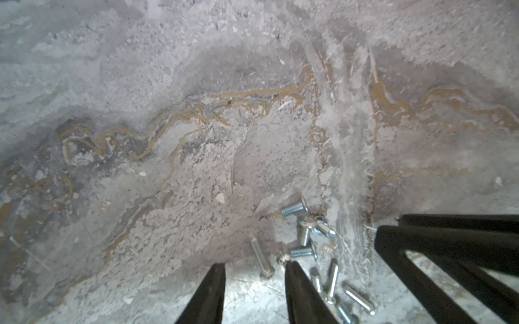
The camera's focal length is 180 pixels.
Query: how far left or right do the fingers have to go to be in line with the small silvery screw at pixel (305, 251)
Reply in plain English.
Result: 3.1 cm to the right, approximately.
Query: In the approach direction, what's the distance between the fingertips and the small silvery screw at pixel (305, 251)? Reply in plain English.
Result: I'd say 1.6 cm.
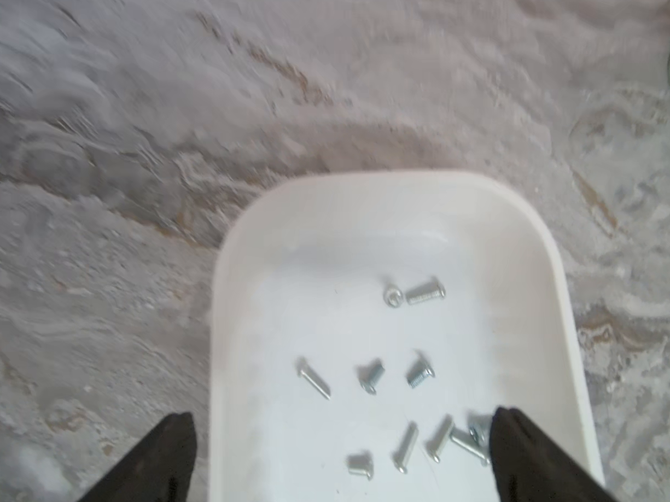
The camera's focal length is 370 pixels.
Query: how far left or right do the fingers have to go to be in line with the tiny silvery-grey metal screw at pixel (401, 456)
Reply in plain English.
Result: 3.2 cm to the right, approximately.
Query: In the approach direction, what's the distance between the fingertips and the round-headed screw at pixel (430, 290)? Reply in plain English.
Result: I'd say 11.8 cm.
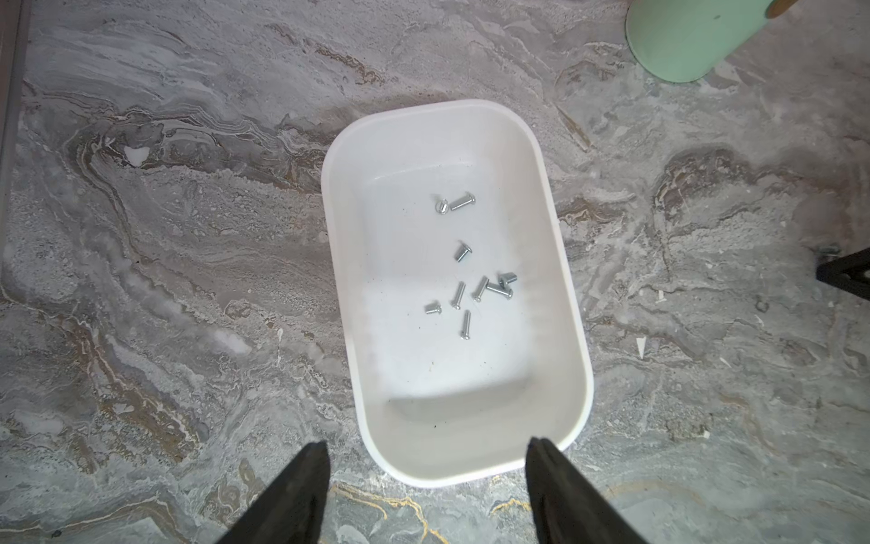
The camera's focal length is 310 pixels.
Query: how far left or right do the fingers have to go to be in line with the shallow white plastic storage box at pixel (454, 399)
Reply in plain English.
Result: 2.3 cm to the right, approximately.
Query: In the approach direction, what's the distance between the fingertips and the tiny silvery-grey metal screw at pixel (460, 202)? Reply in plain English.
Result: I'd say 21.5 cm.
